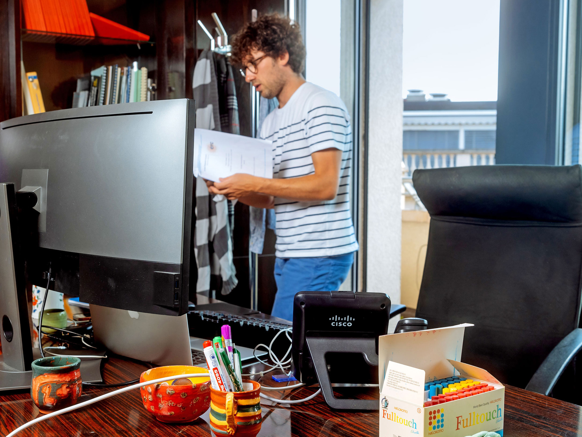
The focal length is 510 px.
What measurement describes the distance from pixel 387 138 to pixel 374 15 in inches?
26.7

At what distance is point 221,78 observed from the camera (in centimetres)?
254

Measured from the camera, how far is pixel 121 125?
31.0 inches

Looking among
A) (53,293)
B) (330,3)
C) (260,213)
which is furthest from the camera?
(330,3)

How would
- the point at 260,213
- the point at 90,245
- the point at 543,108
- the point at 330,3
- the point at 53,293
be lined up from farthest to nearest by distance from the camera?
the point at 330,3 > the point at 260,213 > the point at 543,108 > the point at 53,293 > the point at 90,245

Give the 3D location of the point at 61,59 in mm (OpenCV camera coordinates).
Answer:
(-1101, -762, 2405)

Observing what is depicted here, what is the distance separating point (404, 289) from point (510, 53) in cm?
213

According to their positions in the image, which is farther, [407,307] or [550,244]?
[407,307]

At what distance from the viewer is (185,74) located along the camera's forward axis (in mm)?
2470

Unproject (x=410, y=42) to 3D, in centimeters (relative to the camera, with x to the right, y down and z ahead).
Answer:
(67, -98, 284)

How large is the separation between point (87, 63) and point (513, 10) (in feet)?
6.33

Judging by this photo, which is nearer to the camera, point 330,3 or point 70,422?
point 70,422

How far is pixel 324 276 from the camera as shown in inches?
66.4

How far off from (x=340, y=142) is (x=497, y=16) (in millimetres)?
1137

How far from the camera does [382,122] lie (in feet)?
9.22

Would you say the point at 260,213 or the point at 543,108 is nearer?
the point at 543,108

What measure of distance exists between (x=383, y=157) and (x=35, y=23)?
1.83m

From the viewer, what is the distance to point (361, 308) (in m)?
0.84

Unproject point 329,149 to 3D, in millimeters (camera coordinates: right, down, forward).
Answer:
(123, -218, 1599)

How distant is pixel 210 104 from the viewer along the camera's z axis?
2.44 meters

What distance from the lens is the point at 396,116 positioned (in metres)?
2.78

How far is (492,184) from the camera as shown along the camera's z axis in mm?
1380

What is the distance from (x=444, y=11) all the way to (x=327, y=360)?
2414 millimetres
